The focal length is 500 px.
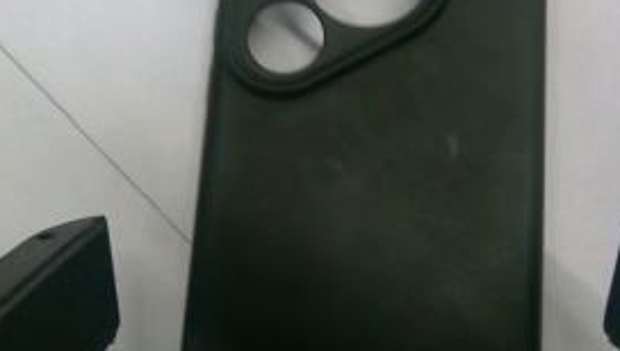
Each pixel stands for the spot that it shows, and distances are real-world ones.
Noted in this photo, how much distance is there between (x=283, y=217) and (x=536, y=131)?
0.061m

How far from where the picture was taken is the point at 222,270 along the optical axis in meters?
0.111

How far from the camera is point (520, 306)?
0.348ft

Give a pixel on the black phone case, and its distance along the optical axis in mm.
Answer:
(374,222), 110 mm

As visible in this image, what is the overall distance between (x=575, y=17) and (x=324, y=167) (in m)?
0.073

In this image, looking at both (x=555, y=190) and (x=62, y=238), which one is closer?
(x=62, y=238)

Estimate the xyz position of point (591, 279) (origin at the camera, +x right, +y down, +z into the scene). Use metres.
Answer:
(0.064, 0.024, 0.110)

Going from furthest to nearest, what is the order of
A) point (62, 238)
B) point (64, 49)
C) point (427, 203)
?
point (64, 49) > point (427, 203) > point (62, 238)

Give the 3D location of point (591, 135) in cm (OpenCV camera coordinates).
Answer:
(6.7, -0.9, 11.7)

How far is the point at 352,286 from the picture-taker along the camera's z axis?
94 mm

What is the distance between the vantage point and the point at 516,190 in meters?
0.110

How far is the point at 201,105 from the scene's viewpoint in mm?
126

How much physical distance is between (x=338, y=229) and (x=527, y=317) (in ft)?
0.150

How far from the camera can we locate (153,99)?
12.7cm

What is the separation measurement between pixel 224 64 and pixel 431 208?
58 mm

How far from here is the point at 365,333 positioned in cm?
9.2

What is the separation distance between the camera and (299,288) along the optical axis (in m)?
0.094

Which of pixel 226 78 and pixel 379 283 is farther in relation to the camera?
pixel 226 78
